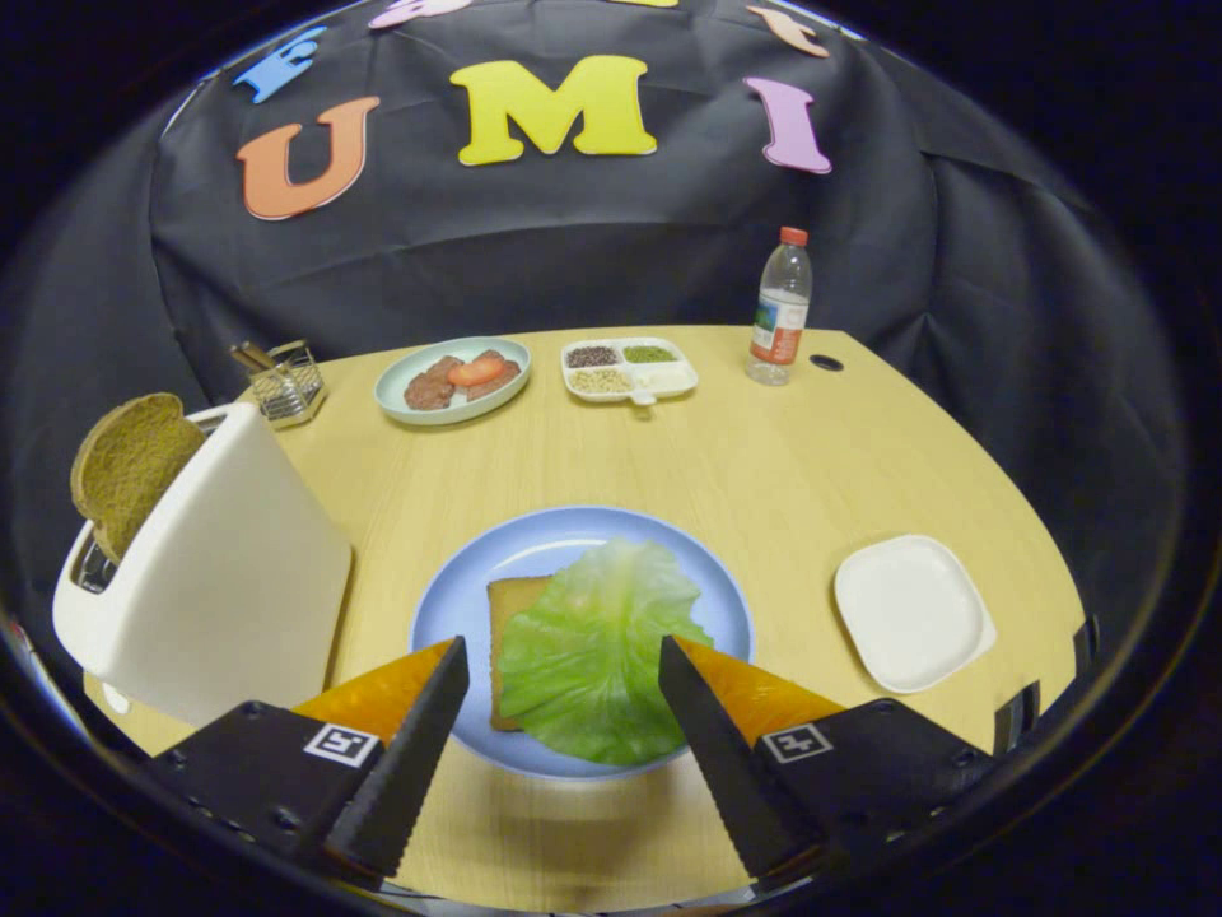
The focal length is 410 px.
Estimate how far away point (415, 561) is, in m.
0.295
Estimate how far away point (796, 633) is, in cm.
22.7
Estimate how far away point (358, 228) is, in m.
0.547
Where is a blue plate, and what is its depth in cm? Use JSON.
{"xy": [533, 545], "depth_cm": 28.8}
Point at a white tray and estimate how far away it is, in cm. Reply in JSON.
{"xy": [663, 380], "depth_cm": 47.4}
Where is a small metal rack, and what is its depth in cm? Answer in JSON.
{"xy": [290, 392], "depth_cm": 42.9}
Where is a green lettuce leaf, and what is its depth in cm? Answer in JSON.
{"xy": [579, 657], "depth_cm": 20.3}
